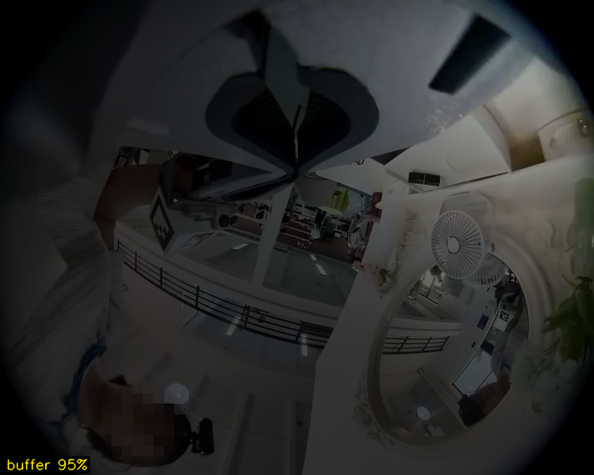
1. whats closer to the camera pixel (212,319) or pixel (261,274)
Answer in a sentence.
Pretty sure it's pixel (261,274).
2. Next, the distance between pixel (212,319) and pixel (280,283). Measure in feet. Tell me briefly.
roughly 9.7 ft
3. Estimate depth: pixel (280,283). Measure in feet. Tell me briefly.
11.1 ft from the camera.
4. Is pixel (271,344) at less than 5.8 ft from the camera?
no
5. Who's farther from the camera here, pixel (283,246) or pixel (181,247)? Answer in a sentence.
The more distant is pixel (283,246).
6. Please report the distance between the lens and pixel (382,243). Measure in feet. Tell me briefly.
Somewhere near 1.5 ft.
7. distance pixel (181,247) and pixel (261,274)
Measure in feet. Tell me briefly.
About 8.9 ft apart.
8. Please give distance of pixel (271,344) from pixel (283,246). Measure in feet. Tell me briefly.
Approximately 11.0 ft.
